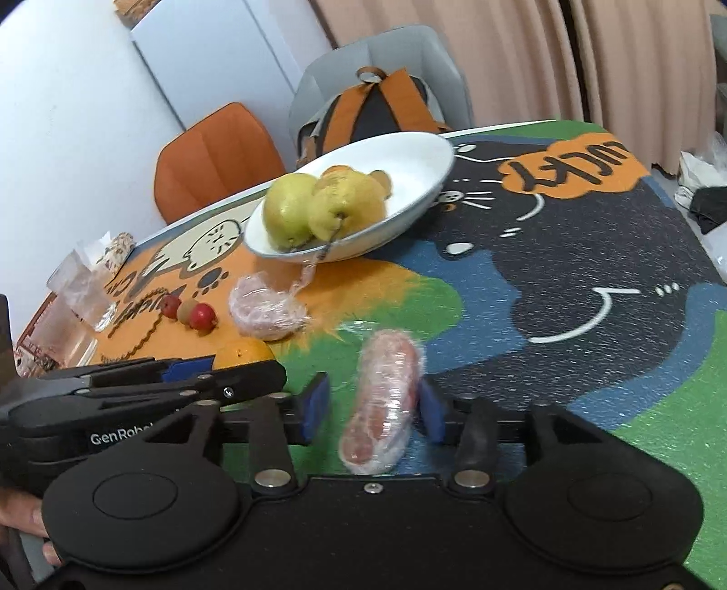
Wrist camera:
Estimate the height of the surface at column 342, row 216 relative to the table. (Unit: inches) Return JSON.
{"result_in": 2.1}
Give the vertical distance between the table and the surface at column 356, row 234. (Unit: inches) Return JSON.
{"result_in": 1.6}
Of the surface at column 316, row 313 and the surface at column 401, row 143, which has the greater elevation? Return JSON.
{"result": "surface at column 401, row 143"}
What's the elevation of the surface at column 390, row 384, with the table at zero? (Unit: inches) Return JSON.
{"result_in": 1.6}
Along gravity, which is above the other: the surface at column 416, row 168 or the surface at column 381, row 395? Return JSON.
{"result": "surface at column 381, row 395"}
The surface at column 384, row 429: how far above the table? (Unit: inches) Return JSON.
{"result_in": 1.5}
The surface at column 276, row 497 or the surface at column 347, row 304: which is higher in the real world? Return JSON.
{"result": "surface at column 276, row 497"}
